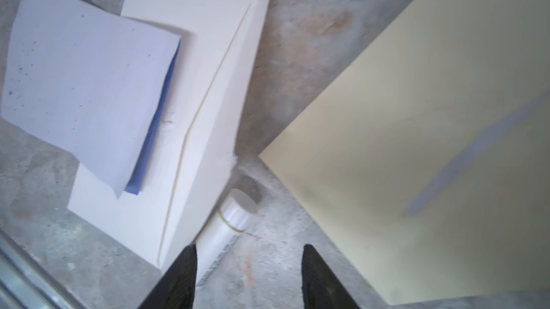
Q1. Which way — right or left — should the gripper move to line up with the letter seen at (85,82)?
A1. left

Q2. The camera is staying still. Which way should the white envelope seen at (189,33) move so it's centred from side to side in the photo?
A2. right

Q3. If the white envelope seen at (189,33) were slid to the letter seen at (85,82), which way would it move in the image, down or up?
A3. down

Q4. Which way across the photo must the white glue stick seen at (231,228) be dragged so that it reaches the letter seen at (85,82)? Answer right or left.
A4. left

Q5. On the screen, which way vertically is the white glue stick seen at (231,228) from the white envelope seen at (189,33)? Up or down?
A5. down

